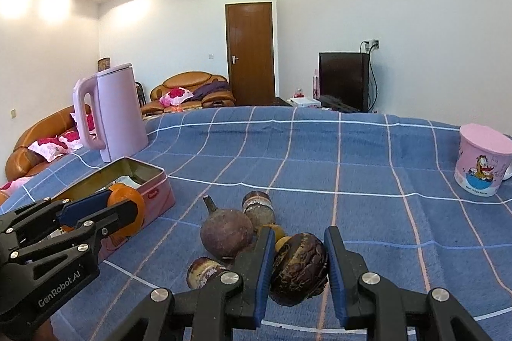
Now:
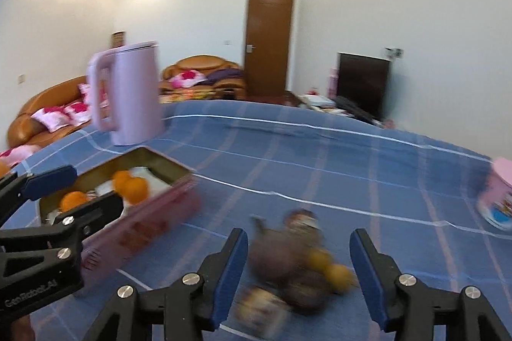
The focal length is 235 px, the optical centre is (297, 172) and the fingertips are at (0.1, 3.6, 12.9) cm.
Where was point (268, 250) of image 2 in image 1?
[216, 226]
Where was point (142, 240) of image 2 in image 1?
[126, 234]
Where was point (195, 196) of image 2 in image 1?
[167, 192]
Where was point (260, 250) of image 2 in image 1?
[209, 226]
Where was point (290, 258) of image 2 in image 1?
[237, 231]
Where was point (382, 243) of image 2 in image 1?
[344, 219]
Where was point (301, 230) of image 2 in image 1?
[252, 209]
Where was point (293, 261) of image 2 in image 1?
[240, 235]
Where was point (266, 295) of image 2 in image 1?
[213, 264]
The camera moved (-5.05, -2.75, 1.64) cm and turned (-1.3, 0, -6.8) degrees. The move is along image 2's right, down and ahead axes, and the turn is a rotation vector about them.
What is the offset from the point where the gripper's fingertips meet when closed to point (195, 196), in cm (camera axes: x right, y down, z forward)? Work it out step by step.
Match in image 1: (167, 192)
Lens distortion: too large to triangulate
Depth by eye ≈ 25.0 cm
Right of the camera ≈ -11.6 cm
Down from the camera ≈ 2.7 cm
Offset = (right, down, depth) - fingertips = (-11.6, 2.7, 25.0) - (0.1, 3.6, 12.9) = (-11.7, -0.9, 12.1) cm
Between the fingers? no
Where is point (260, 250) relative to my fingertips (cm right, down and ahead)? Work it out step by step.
Match in image 1: (209, 226)
Lens distortion: too large to triangulate
Depth by eye ≈ 17.3 cm
Right of the camera ≈ -2.9 cm
Down from the camera ≈ 6.0 cm
Offset = (right, down, depth) - fingertips = (-2.9, 6.0, 17.3) - (0.1, 3.6, 12.9) = (-3.0, 2.4, 4.4) cm
Between the fingers? no
